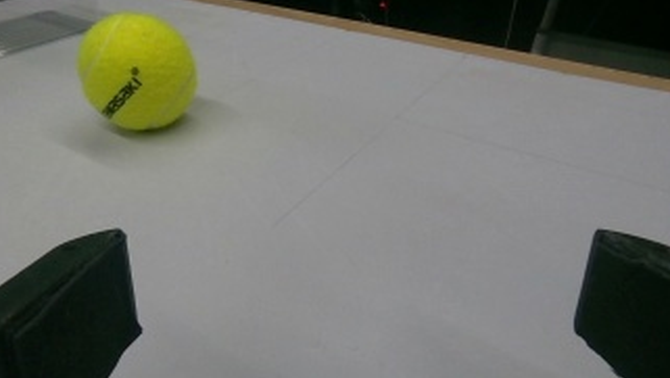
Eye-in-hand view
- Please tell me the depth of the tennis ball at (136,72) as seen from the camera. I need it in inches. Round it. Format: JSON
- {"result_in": 9}
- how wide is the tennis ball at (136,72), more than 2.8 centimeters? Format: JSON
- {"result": true}
